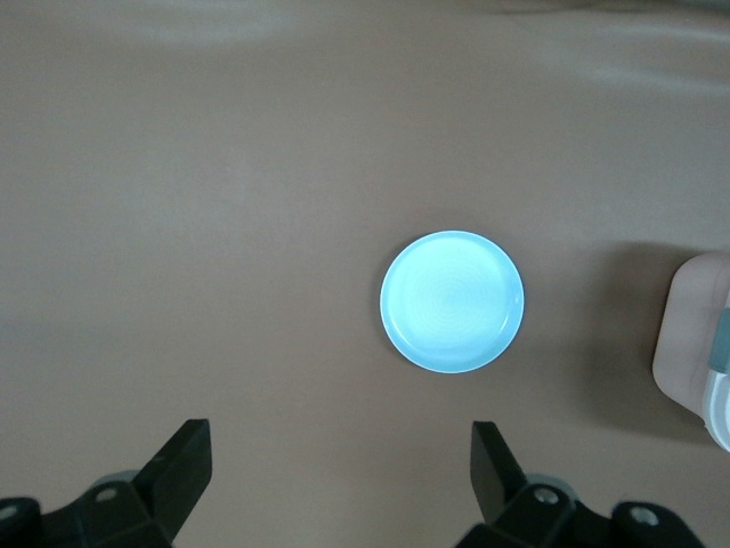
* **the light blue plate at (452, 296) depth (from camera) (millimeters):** 586
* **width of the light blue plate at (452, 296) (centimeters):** 18.6
